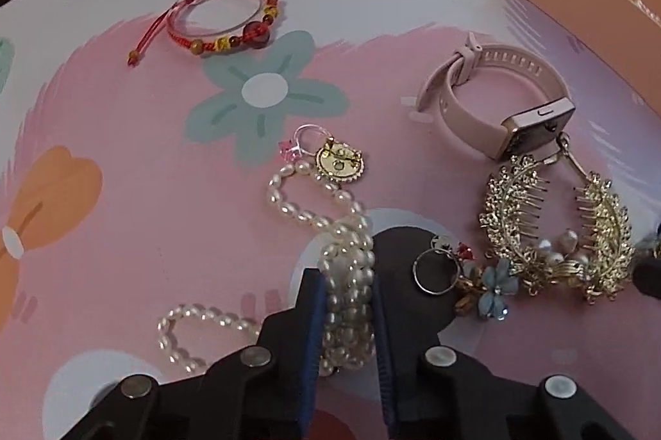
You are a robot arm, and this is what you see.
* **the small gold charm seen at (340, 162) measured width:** 2 cm.
